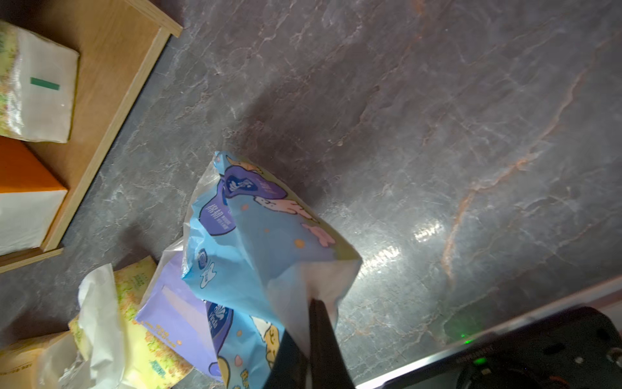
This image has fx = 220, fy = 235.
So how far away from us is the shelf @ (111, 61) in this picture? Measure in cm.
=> 22.3cm
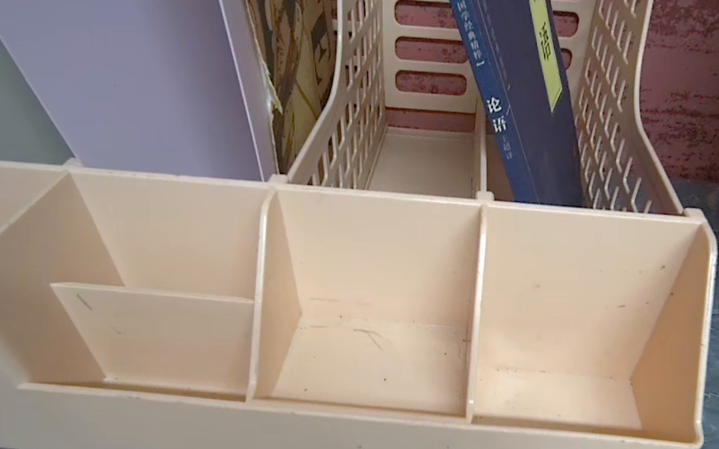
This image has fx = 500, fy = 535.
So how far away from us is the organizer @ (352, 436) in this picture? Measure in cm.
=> 17.8cm
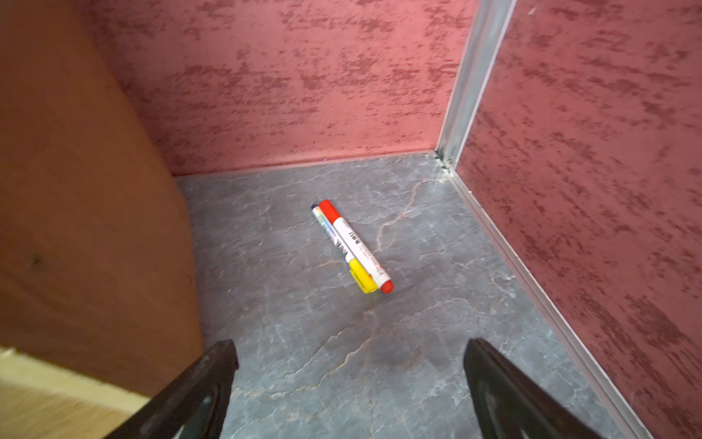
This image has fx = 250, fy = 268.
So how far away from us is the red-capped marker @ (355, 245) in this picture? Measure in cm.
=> 29.0cm
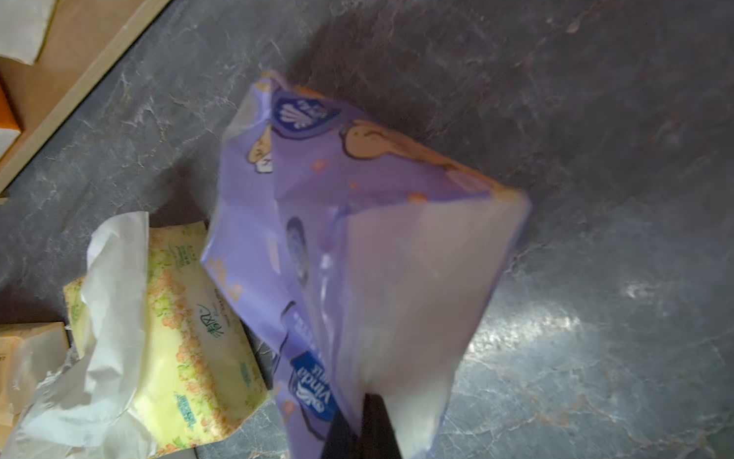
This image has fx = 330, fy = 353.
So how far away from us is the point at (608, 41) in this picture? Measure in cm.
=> 15.1cm
